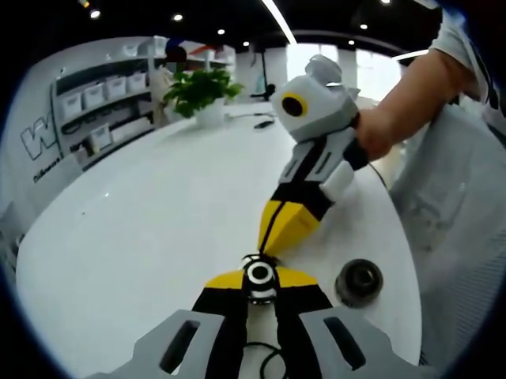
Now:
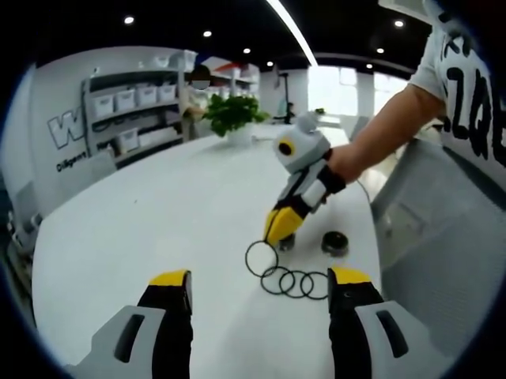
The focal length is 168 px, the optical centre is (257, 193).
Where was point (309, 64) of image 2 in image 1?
[287, 42]
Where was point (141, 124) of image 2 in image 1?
[112, 119]
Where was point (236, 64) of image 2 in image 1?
[211, 46]
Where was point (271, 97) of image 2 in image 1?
[248, 75]
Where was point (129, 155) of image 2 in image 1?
[102, 153]
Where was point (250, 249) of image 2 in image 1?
hidden
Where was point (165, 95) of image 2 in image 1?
[135, 85]
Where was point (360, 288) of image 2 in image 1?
on the gripper
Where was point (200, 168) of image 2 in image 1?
[159, 159]
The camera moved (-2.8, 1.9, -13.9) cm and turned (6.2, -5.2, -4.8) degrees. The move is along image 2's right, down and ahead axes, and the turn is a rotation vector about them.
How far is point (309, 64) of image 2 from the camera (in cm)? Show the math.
Same point in image 1: (287, 42)
Lens distortion: too large to triangulate
Depth ≈ 374.3 cm
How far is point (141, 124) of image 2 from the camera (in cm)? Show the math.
Same point in image 1: (112, 119)
Lens distortion: too large to triangulate
Depth ≈ 203.3 cm
